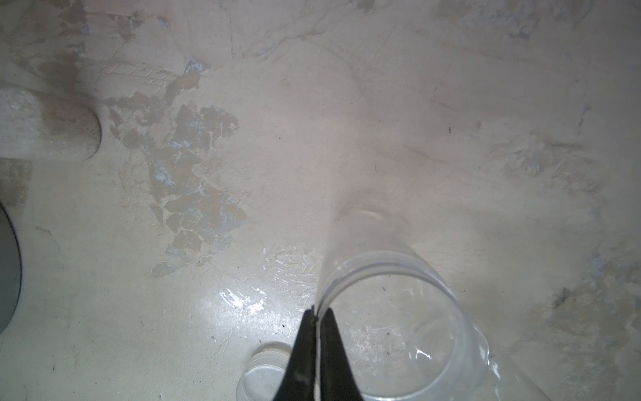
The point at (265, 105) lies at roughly 21.1 centimeters from the camera.
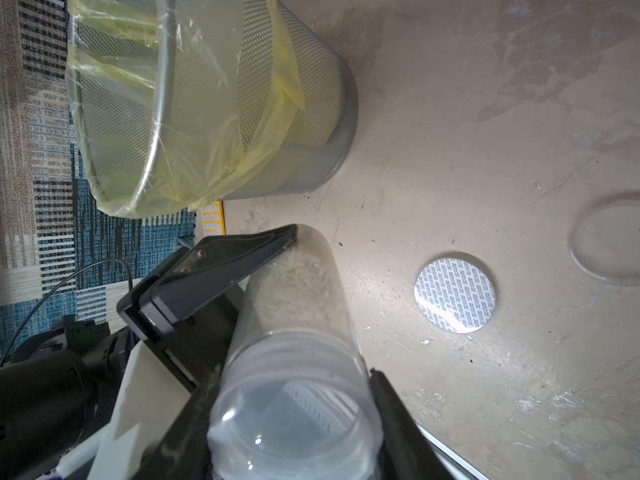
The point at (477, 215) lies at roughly 32.2 centimeters from the camera.
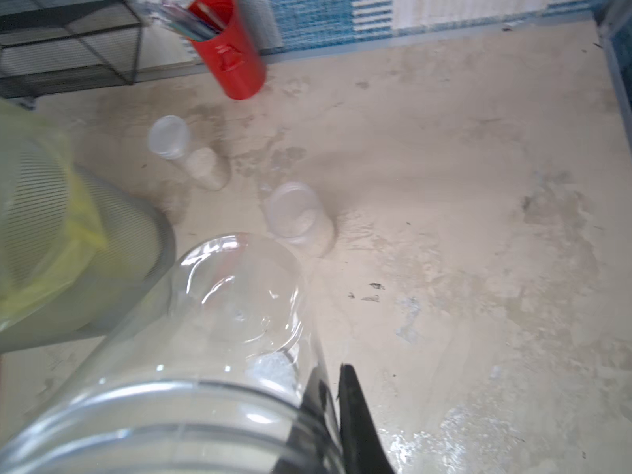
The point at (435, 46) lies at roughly 45.7 centimeters from the camera.
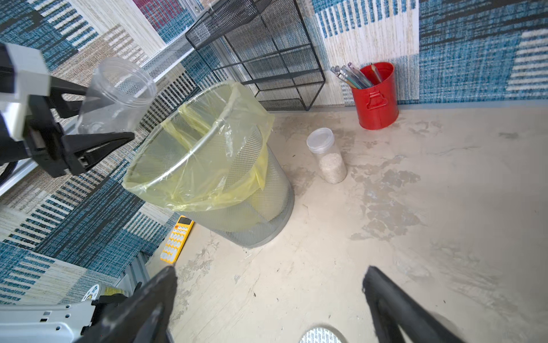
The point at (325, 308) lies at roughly 32.2 centimeters from the camera.
